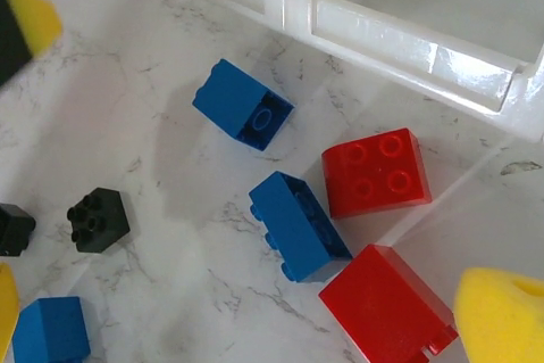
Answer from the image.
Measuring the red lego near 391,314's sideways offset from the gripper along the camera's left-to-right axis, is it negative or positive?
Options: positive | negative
positive
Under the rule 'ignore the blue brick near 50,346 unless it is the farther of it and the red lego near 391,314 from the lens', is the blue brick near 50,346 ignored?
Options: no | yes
no
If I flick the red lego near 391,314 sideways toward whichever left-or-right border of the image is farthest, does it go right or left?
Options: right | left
left
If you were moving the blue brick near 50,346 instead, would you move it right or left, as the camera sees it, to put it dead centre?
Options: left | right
right
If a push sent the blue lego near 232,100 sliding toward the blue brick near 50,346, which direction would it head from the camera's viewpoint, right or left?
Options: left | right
left
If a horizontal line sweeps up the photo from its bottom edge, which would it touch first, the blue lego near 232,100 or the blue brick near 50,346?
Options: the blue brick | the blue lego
the blue brick
